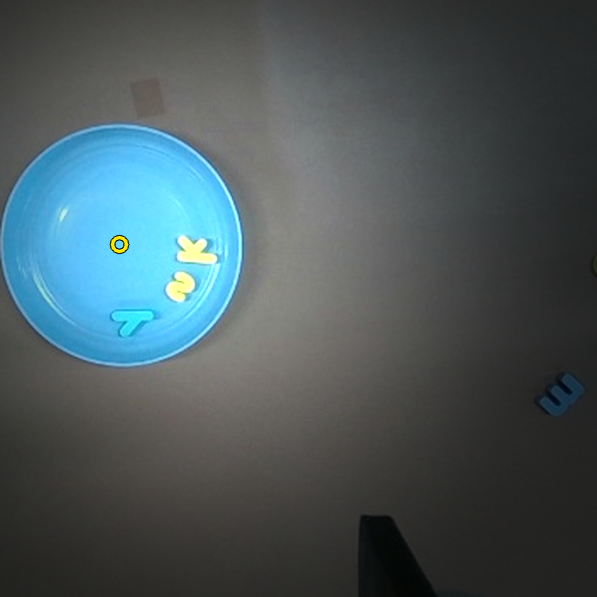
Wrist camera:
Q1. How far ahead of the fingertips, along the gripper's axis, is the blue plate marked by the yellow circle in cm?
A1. 39.7 cm

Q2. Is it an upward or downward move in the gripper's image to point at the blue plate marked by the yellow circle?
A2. up

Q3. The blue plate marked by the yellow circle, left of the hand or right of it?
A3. left

